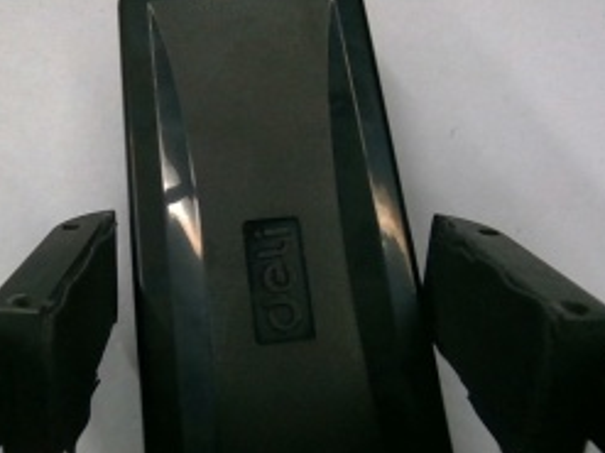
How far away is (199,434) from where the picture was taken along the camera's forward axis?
2.91 inches

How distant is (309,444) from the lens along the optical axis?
76mm

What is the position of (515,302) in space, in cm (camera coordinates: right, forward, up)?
(2.6, 7.2, -0.9)

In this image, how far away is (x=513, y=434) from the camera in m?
0.073

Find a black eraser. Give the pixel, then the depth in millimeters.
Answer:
[263,219], 81 millimeters

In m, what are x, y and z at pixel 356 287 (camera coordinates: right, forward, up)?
(0.008, 0.082, -0.009)

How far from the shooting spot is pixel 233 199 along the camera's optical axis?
0.267 feet

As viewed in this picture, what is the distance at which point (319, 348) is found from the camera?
79 mm

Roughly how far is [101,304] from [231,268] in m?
0.021

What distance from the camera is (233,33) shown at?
8.7cm

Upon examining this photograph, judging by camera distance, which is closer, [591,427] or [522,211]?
[591,427]

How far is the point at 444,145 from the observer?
134mm

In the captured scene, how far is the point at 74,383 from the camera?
0.067 m

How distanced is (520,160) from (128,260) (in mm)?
95

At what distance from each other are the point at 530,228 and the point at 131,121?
0.095m

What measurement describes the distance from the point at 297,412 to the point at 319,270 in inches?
0.80

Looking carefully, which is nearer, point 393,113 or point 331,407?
point 331,407
